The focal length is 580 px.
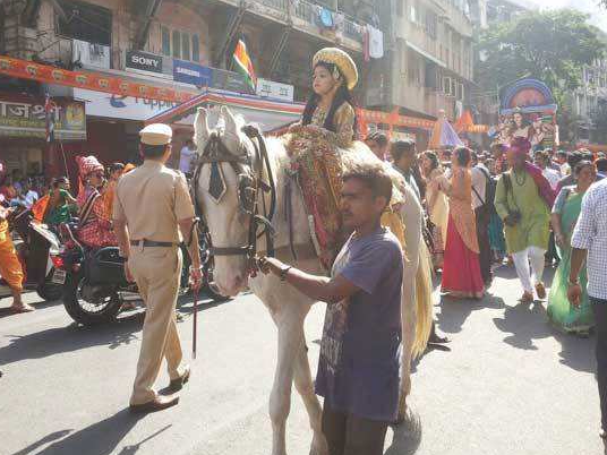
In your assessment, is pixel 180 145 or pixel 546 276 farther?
pixel 180 145

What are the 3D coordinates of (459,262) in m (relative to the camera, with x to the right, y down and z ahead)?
(2.08, 0.46, 7.75)

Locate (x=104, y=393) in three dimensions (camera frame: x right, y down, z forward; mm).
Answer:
(-1539, 1284, 4495)

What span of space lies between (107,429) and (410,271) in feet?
7.69

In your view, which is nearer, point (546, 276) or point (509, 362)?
point (509, 362)

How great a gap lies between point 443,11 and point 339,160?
37375 mm

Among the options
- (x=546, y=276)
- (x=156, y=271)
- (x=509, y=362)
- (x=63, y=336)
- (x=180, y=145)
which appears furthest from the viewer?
(x=180, y=145)

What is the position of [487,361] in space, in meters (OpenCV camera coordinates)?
(1.61, 1.18, 5.09)

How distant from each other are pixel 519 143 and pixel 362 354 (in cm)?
589

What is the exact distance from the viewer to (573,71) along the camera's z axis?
44.2m

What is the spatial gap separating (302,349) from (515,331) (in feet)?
12.1

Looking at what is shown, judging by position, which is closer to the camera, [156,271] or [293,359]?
[293,359]

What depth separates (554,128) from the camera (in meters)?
14.2

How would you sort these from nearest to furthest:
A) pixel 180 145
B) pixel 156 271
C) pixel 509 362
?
pixel 156 271, pixel 509 362, pixel 180 145

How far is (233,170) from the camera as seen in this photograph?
2849mm

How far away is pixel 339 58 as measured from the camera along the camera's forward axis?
3762 millimetres

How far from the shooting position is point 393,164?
5565mm

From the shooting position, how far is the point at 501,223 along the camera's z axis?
10688 mm

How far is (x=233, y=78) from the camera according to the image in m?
19.7

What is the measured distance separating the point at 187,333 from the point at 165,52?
1544 cm

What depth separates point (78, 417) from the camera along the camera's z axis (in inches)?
160

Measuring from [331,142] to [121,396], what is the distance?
2.56 meters

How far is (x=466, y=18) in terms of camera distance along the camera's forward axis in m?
42.1
